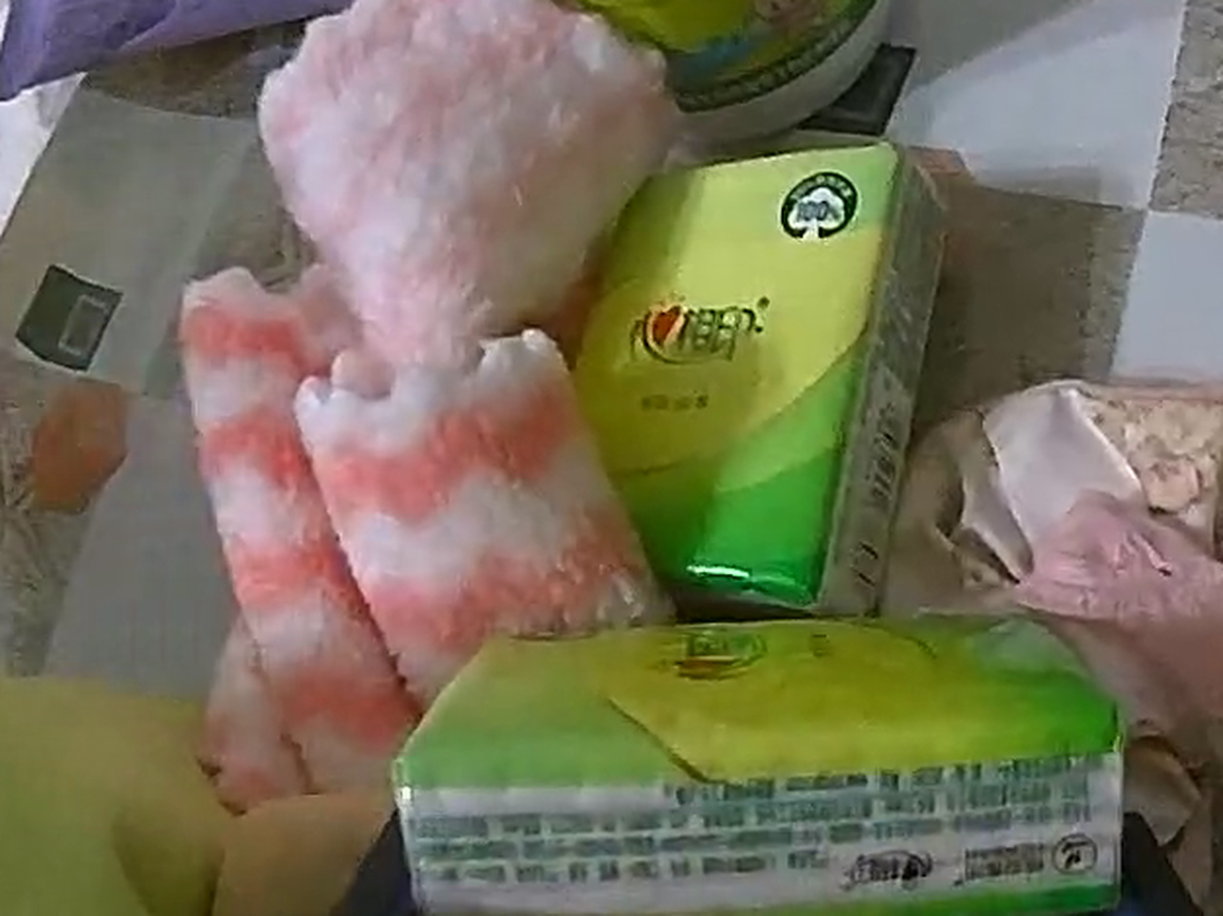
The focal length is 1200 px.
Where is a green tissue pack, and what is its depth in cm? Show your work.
Position in the image: (813, 778)
Edges: (399, 802), (1121, 762)
Apparent size = sqrt((1121 - 399)^2 + (802 - 762)^2) = 723 px
Real size: about 6.2 cm
Depth = focal length * real size / apparent size = 1200 * 6.2 / 723 = 10.3 cm
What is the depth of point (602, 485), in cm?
14.3
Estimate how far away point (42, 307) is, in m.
0.24
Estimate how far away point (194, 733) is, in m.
0.15
